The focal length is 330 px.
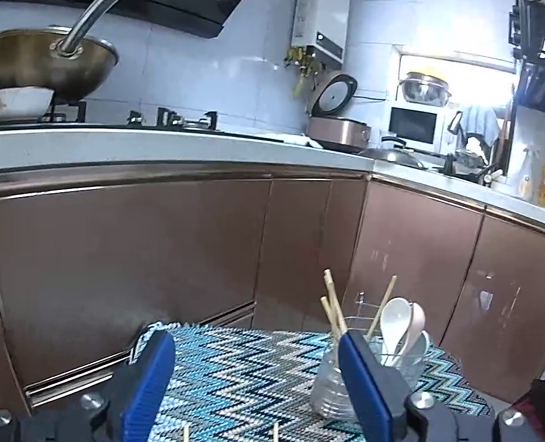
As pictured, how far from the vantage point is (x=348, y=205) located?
3.623ft

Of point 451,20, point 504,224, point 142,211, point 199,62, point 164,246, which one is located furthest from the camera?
point 451,20

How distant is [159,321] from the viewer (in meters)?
0.565

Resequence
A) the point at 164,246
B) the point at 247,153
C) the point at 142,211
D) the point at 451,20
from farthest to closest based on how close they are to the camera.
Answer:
the point at 451,20 → the point at 247,153 → the point at 164,246 → the point at 142,211

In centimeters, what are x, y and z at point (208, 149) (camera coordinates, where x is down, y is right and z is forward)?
(-12.2, -10.7, 54.9)

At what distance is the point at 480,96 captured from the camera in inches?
55.26

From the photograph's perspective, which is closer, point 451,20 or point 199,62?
point 199,62

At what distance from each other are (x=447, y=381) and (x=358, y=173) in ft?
2.507

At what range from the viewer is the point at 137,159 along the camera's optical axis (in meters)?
0.442

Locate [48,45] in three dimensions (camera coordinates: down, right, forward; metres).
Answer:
(-0.298, -0.357, 0.393)

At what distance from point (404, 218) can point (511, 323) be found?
0.562 m

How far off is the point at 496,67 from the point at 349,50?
0.840 m

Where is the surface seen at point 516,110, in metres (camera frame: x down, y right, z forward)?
(-0.566, 1.186, 1.222)

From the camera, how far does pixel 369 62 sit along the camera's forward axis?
166.0 centimetres

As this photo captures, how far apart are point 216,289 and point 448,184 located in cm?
84.2

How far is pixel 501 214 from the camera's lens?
0.913 meters

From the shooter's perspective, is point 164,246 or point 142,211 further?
point 164,246

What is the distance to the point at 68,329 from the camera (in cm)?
41.3

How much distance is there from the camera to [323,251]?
1.043m

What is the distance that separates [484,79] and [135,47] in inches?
64.55

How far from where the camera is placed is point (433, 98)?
1.483 meters

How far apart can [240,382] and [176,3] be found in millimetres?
1067
